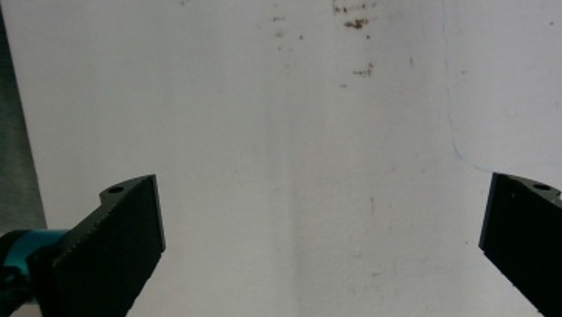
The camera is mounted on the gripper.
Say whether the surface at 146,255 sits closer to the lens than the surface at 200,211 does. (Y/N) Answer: Y
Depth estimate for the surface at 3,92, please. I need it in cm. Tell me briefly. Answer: Somewhere near 30 cm.
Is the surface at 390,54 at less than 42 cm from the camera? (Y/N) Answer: Y
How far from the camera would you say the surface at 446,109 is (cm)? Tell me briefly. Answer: Maybe 24 cm.
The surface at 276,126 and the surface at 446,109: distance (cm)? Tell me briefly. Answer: approx 12 cm
